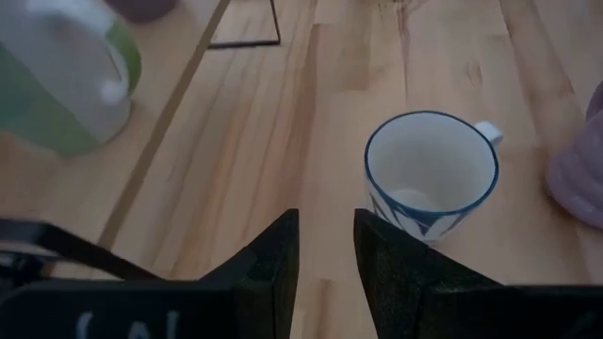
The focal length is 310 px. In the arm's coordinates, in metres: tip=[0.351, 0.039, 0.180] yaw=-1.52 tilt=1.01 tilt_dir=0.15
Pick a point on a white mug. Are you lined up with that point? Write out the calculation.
White mug: pixel (430, 153)
Going straight down, the gripper lands at: (351, 325)
Error right in the picture ≈ 0.076 m
Error up in the picture ≈ 0.110 m
Picture right, in the arm's axes = (cos(yaw), sin(yaw)) = (cos(-1.52), sin(-1.52)) = (0.051, -0.999)
Picture up, in the arm's axes = (-sin(yaw), cos(yaw)) = (0.999, 0.051)
Move = error right × picture right + error up × picture up = 0.076 × (0.051, -0.999) + 0.110 × (0.999, 0.051) = (0.114, -0.070) m
Goal = tip + move = (0.351, 0.039) + (0.114, -0.070) = (0.465, -0.031) m
Distance to move = √(0.114² + (-0.070)²) = 0.134 m
Lined up (within 0.02 m)? 0.134 ≥ 0.02, so no
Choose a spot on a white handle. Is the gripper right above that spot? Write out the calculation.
White handle: pixel (92, 19)
Going straight down, the gripper lands at: (351, 325)
Error right in the picture ≈ -0.102 m
Error up in the picture ≈ 0.089 m
Picture right, in the arm's axes = (cos(yaw), sin(yaw)) = (cos(-1.52), sin(-1.52)) = (0.051, -0.999)
Picture up, in the arm's axes = (-sin(yaw), cos(yaw)) = (0.999, 0.051)
Move = error right × picture right + error up × picture up = -0.102 × (0.051, -0.999) + 0.089 × (0.999, 0.051) = (0.084, 0.106) m
Goal = tip + move = (0.351, 0.039) + (0.084, 0.106) = (0.435, 0.145) m
Distance to move = √(0.084² + 0.106²) = 0.135 m
Lined up (within 0.02 m)? 0.135 ≥ 0.02, so no
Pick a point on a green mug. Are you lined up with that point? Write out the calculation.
Green mug: pixel (70, 56)
Going straight down, the gripper lands at: (351, 325)
Error right in the picture ≈ -0.128 m
Error up in the picture ≈ 0.092 m
Picture right, in the arm's axes = (cos(yaw), sin(yaw)) = (cos(-1.52), sin(-1.52)) = (0.051, -0.999)
Picture up, in the arm's axes = (-sin(yaw), cos(yaw)) = (0.999, 0.051)
Move = error right × picture right + error up × picture up = -0.128 × (0.051, -0.999) + 0.092 × (0.999, 0.051) = (0.085, 0.133) m
Goal = tip + move = (0.351, 0.039) + (0.085, 0.133) = (0.436, 0.172) m
Distance to move = √(0.085² + 0.133²) = 0.158 m
Lined up (within 0.02 m)? 0.158 ≥ 0.02, so no
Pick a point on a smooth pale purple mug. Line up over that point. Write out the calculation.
Smooth pale purple mug: pixel (575, 173)
Going straight down, the gripper lands at: (351, 325)
Error right in the picture ≈ 0.193 m
Error up in the picture ≈ 0.098 m
Picture right, in the arm's axes = (cos(yaw), sin(yaw)) = (cos(-1.52), sin(-1.52)) = (0.051, -0.999)
Picture up, in the arm's axes = (-sin(yaw), cos(yaw)) = (0.999, 0.051)
Move = error right × picture right + error up × picture up = 0.193 × (0.051, -0.999) + 0.098 × (0.999, 0.051) = (0.108, -0.188) m
Goal = tip + move = (0.351, 0.039) + (0.108, -0.188) = (0.459, -0.149) m
Distance to move = √(0.108² + (-0.188)²) = 0.217 m
Lined up already (within 0.02 m)? 0.217 ≥ 0.02, so no
